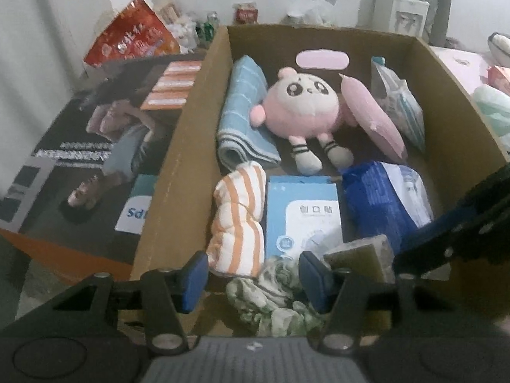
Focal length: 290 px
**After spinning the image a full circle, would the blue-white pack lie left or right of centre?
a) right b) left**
a

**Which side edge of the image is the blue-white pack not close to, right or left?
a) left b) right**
a

